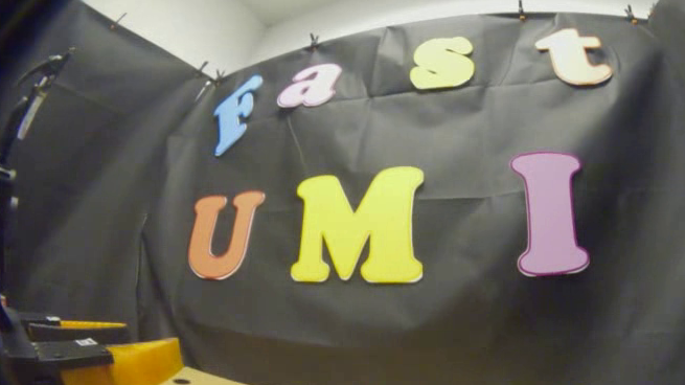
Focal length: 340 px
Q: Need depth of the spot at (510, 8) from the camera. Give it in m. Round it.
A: Approximately 1.03 metres.
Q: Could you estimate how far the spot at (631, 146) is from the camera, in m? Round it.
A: It's 0.56 metres away.
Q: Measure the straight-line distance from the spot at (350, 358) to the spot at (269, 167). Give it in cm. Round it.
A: About 73 centimetres apart.
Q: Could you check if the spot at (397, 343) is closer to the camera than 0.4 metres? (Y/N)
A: N
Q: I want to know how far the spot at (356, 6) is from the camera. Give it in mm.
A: It's 2029 millimetres away.
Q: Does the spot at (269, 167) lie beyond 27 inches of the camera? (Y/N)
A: Y
